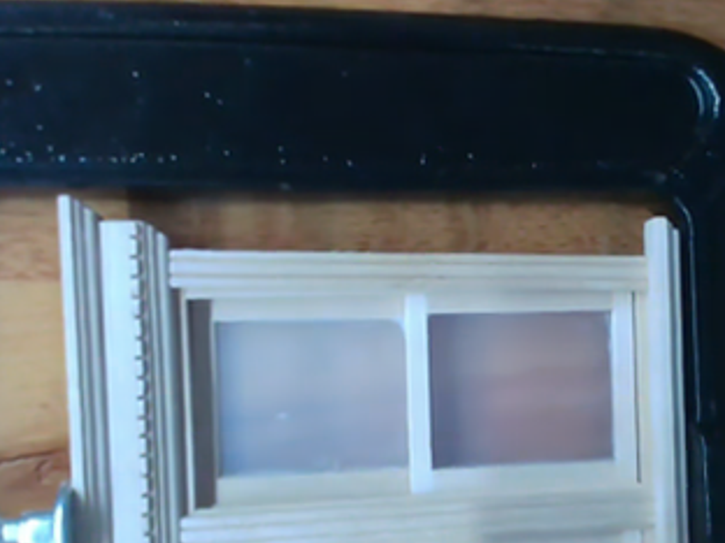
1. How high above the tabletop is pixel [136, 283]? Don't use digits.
two centimetres
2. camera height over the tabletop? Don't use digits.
twenty-eight centimetres
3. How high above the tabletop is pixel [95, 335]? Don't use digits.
two centimetres
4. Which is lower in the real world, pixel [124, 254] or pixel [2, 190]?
pixel [2, 190]
